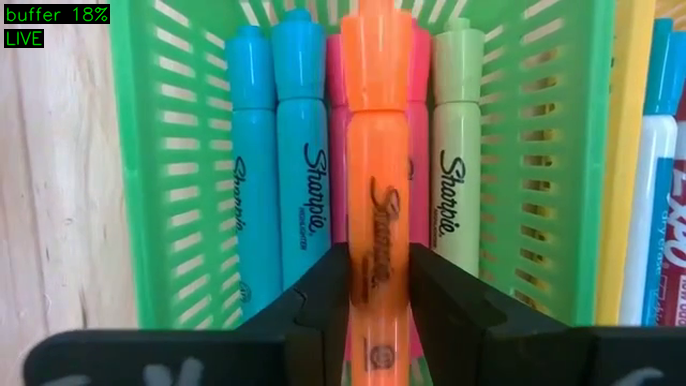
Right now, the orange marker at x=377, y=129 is 4.3 centimeters from the gripper tips.
